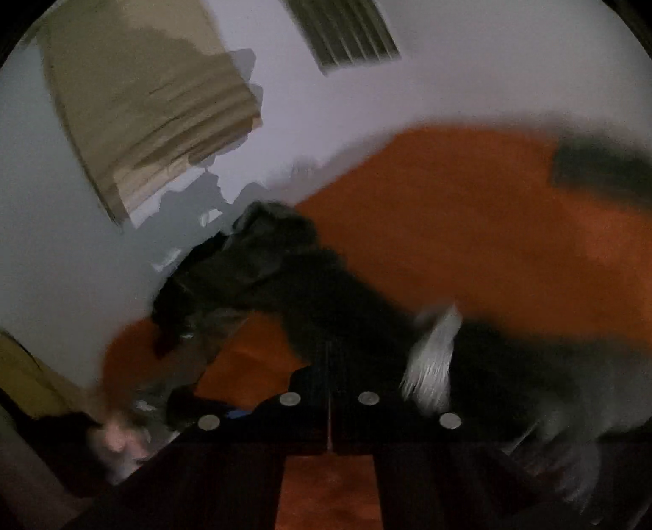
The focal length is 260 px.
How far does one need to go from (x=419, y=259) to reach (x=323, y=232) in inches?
10.94

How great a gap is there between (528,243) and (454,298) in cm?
17.9

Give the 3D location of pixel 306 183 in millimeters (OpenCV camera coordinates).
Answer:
(-78, -321, 989)

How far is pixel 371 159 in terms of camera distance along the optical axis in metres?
0.89

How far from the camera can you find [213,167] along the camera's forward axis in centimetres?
77.9

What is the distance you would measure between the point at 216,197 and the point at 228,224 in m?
0.11

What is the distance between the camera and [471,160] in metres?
0.61

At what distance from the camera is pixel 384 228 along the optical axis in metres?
0.54

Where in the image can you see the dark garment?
(312, 289)

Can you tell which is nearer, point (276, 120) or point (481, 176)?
point (481, 176)

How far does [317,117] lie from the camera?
0.91 metres

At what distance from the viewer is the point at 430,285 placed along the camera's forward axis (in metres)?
0.38

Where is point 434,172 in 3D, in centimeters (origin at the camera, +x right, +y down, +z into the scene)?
(29.7, -25.8, 64.4)

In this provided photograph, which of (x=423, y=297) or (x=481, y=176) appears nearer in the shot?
(x=423, y=297)

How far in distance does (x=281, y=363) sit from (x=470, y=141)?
861 mm

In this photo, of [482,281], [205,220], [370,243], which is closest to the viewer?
[482,281]

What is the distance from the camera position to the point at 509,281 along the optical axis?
0.32m

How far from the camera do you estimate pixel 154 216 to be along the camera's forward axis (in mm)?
711
